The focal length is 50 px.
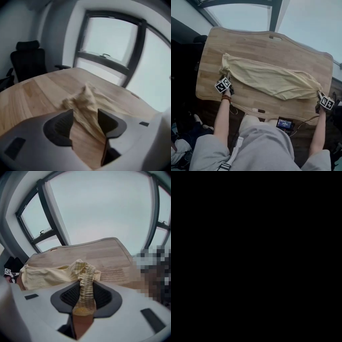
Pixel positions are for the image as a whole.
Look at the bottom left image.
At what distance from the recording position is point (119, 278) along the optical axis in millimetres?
179

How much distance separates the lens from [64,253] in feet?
1.370

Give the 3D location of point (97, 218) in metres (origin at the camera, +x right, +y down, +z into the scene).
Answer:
(0.157, -0.512, 0.564)

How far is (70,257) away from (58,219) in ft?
2.258

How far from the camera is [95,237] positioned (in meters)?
0.767

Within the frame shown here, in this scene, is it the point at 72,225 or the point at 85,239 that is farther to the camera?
the point at 85,239

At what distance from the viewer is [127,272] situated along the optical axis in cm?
18.2

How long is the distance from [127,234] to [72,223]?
89.3 centimetres

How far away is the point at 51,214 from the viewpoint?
47.5 centimetres

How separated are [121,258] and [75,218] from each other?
729mm

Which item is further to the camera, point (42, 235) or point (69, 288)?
point (42, 235)

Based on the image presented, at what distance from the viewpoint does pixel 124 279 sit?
168 mm

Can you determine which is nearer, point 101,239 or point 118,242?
point 118,242

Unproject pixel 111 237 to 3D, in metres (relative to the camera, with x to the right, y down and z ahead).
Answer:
(0.246, -0.177, 0.422)

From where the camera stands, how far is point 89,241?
2.731 ft

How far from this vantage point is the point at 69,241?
0.879 metres

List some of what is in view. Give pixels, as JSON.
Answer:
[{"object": "ribbed waistband", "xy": [86, 281]}]

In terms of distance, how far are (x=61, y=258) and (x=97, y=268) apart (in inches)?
11.28
